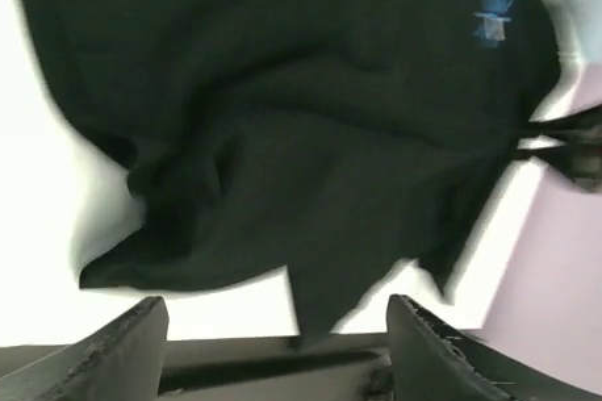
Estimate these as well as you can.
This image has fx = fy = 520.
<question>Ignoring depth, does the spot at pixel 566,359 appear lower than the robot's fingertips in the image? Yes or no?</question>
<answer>yes</answer>
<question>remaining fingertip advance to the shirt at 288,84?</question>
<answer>16.4 cm</answer>
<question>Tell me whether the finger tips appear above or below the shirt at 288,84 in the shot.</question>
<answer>below</answer>
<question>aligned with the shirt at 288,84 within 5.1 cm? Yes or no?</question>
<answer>yes</answer>
